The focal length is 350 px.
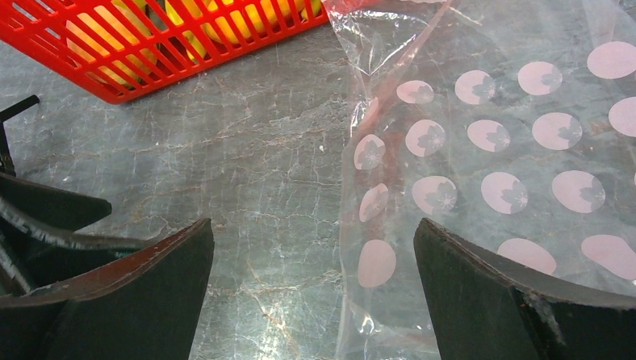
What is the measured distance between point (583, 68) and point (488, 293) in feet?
0.69

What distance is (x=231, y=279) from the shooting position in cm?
27.0

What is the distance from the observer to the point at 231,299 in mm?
263

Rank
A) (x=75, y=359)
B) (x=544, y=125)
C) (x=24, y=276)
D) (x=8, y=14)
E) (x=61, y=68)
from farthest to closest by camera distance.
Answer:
(x=61, y=68), (x=8, y=14), (x=544, y=125), (x=24, y=276), (x=75, y=359)

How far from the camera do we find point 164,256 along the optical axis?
0.10 metres

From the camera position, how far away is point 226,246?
0.28 metres

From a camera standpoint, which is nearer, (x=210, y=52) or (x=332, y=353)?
(x=332, y=353)

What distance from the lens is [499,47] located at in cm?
24.5

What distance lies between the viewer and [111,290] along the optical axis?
2.98 inches

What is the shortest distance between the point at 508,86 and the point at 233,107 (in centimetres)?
23.7

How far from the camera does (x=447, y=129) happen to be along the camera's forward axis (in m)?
0.22

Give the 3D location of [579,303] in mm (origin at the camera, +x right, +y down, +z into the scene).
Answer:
(44, 21, 58)

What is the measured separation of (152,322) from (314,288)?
0.563ft

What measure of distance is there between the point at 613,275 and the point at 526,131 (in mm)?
92

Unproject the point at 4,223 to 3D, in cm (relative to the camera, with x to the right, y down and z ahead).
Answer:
(-13.9, 1.9, 15.2)

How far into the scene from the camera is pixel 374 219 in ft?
0.66

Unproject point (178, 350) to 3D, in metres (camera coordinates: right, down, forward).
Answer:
(-0.045, 0.055, 0.110)

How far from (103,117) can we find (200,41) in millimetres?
149

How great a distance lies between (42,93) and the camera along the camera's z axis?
16.56 inches

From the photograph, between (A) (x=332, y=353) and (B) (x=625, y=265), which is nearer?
(B) (x=625, y=265)

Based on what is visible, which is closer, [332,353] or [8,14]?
[332,353]

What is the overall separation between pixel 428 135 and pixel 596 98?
10.1cm

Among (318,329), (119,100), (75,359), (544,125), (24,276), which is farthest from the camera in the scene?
(119,100)
